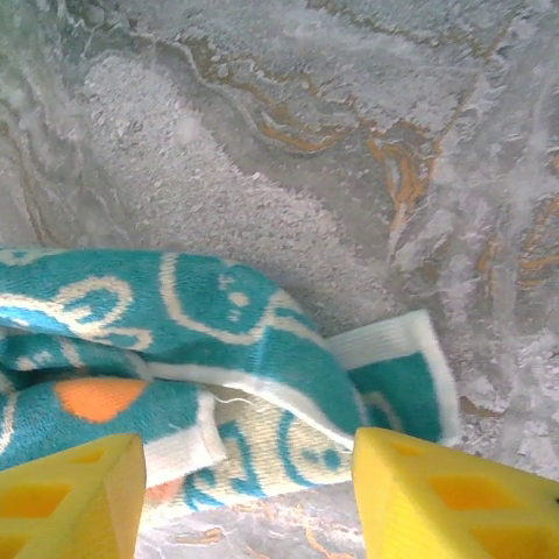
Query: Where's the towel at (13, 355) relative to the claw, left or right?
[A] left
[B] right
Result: [A]
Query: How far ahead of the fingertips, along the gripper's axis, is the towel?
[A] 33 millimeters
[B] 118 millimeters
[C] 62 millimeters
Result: [C]
